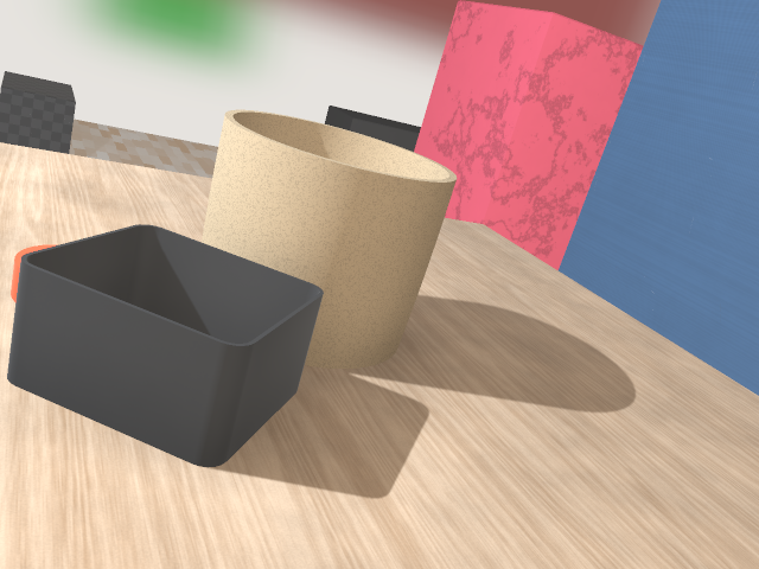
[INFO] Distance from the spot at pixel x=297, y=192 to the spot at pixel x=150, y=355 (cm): 11.5
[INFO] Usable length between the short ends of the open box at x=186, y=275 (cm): 9.8
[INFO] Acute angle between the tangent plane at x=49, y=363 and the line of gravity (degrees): 0
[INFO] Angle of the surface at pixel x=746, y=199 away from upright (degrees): 0
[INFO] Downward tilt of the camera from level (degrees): 18
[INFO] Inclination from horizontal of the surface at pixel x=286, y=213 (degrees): 89
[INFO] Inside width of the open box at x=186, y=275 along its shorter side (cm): 8.7
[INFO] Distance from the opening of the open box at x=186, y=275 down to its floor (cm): 5.1
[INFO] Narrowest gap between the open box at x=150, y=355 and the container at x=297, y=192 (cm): 1.2
